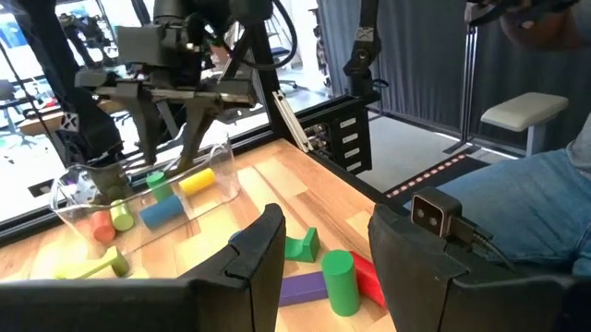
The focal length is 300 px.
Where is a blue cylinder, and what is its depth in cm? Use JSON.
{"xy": [164, 210], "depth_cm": 45.0}
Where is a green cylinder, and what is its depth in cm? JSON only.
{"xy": [337, 263], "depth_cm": 26.4}
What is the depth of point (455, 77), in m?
1.951
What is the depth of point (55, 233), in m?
0.523
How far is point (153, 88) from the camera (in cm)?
31.3
